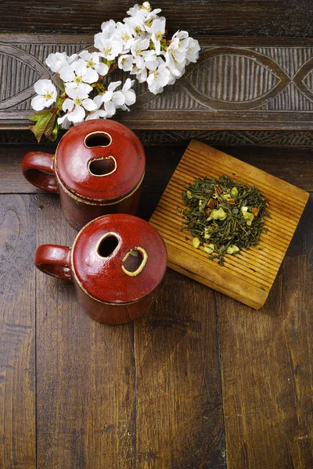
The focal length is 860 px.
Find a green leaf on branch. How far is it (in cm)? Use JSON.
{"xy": [43, 124], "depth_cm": 84.0}
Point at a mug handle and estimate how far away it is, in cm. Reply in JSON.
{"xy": [40, 170], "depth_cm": 85.7}
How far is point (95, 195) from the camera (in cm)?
78.7
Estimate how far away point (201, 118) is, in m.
0.862
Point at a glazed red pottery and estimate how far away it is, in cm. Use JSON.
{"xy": [109, 266], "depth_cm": 75.6}
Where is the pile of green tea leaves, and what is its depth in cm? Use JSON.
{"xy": [224, 216], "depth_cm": 85.8}
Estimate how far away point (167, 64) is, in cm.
84.3
